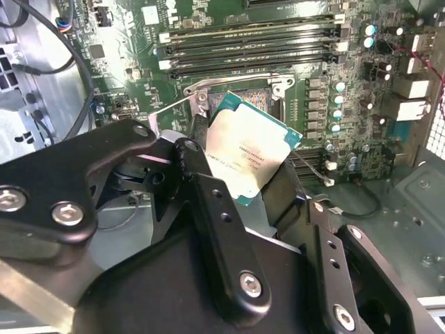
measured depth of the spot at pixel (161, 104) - 0.267 m
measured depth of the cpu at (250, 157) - 0.143 m
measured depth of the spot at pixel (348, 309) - 0.070 m
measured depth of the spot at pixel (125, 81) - 0.255 m
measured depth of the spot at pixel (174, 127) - 0.278 m
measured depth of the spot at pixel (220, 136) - 0.138 m
